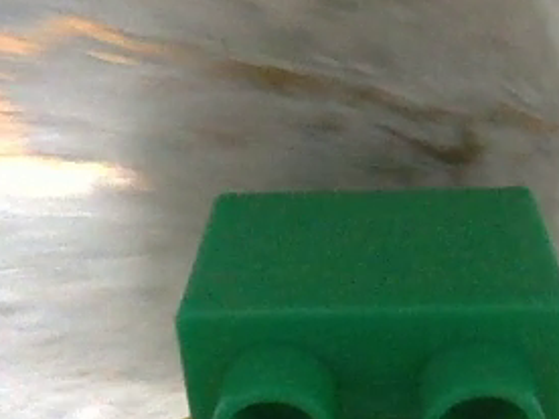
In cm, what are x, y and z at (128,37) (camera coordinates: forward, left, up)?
(8.3, 1.5, 1.8)

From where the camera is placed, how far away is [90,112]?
0.088 meters

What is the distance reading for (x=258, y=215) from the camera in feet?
0.256

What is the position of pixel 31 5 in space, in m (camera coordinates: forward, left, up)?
(0.083, 0.025, 0.021)

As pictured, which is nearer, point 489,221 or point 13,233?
point 489,221

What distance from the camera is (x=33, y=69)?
0.086m

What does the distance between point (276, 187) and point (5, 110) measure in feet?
0.100

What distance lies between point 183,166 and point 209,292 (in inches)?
1.01

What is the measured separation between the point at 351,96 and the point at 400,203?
0.047ft

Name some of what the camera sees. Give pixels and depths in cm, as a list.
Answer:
- green brick [367,377]: 6.7 cm

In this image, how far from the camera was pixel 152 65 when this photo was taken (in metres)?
0.085

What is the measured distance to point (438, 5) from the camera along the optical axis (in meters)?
0.078

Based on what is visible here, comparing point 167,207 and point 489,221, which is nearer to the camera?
point 489,221

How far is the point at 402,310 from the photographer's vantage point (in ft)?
0.210

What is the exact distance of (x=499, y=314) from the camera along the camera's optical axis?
0.208 feet

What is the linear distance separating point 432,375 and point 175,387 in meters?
0.051

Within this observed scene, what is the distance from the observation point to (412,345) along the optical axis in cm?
6.5
